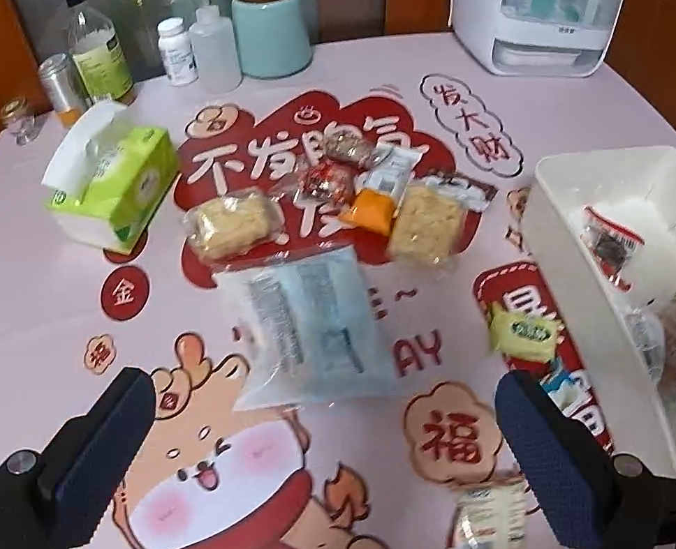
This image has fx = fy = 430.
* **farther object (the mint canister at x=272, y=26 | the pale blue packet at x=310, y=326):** The mint canister
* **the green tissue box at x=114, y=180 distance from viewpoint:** 37.7 cm
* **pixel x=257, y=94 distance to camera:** 55.7 cm
